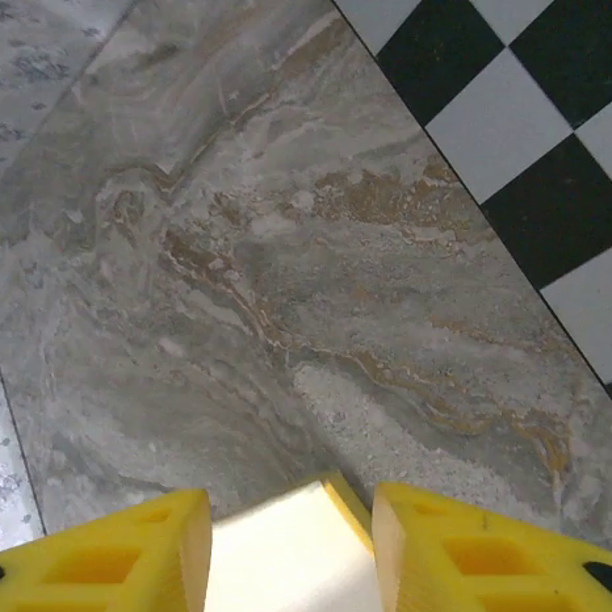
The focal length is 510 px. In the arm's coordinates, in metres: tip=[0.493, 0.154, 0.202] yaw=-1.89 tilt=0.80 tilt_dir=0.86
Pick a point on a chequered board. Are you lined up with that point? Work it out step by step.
Chequered board: at (564, 105)
Where the gripper would land if it went straight down: (573, 342)
Error right in the image ≈ 0.003 m
Error up in the image ≈ 0.090 m
Image right, in the arm's axes = (cos(yaw), sin(yaw)) = (cos(-1.89), sin(-1.89)) = (-0.314, -0.949)
Image up, in the arm's axes = (-sin(yaw), cos(yaw)) = (0.949, -0.314)
Move = error right × image right + error up × image up = 0.003 × (-0.314, -0.949) + 0.090 × (0.949, -0.314) = (0.084, -0.031) m
Target = tip + move = (0.493, 0.154) + (0.084, -0.031) = (0.577, 0.123) m
Distance to move = √(0.084² + (-0.031)²) = 0.090 m
Lined up (within 0.02 m)? 0.090 ≥ 0.02, so no
